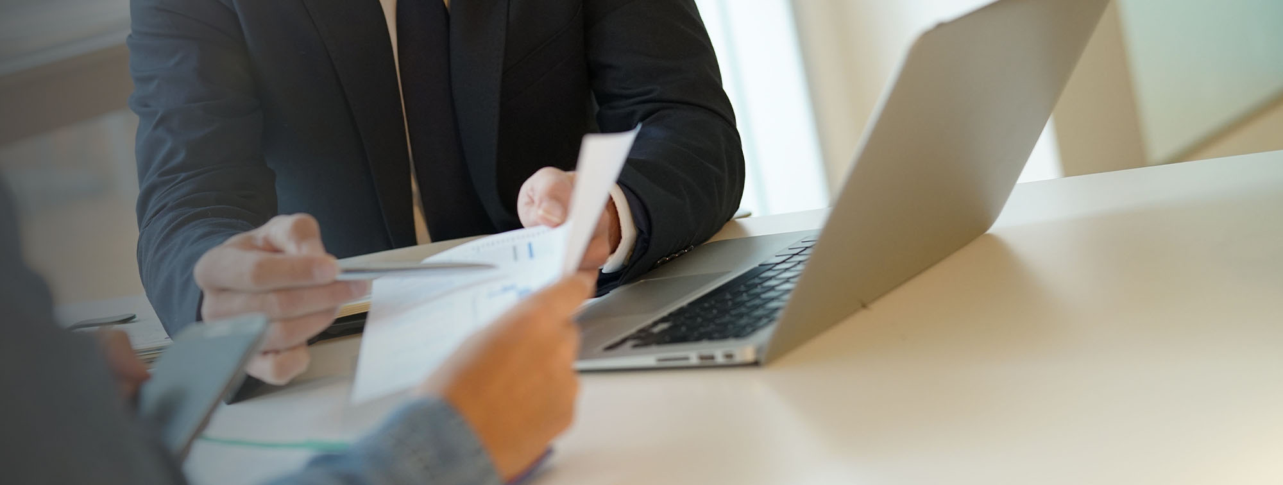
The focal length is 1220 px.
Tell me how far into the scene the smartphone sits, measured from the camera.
It's roughly 76.7 cm from the lens.

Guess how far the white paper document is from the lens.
85.3 cm or so.

